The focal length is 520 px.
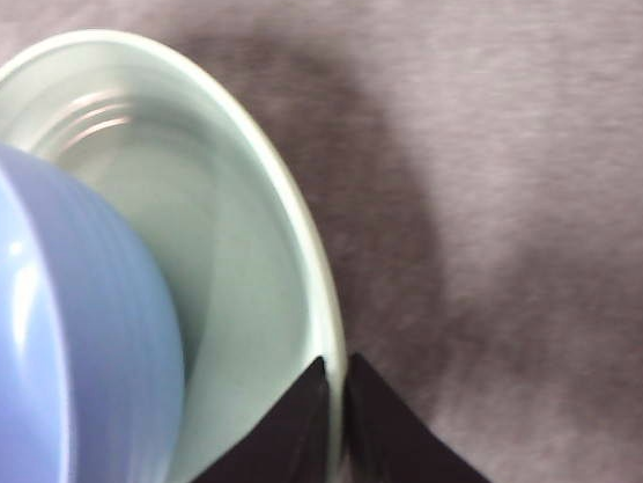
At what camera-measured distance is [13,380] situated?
0.186 metres

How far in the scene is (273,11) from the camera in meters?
0.173

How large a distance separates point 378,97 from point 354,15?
0.028 metres

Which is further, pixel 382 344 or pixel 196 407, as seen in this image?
pixel 196 407

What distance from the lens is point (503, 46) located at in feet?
0.437

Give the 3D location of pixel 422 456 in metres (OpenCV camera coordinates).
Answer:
(0.015, 0.032, 0.078)

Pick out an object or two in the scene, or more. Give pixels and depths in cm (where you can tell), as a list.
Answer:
- green plate [252, 262]: 16.2 cm
- blue bowl [51, 355]

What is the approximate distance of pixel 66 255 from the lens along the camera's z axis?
0.109 meters

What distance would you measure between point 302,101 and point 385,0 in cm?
3.8

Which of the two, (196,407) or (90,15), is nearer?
(196,407)

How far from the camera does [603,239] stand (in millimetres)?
117

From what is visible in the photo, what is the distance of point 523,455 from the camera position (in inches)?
4.73

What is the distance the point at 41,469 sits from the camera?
16.7 cm

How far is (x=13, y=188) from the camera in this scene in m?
0.105

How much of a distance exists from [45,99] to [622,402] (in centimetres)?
20.4

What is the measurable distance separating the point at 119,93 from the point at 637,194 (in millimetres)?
161

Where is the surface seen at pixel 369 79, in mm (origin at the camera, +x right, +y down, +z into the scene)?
(14, -47, 152)

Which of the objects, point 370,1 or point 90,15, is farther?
point 90,15
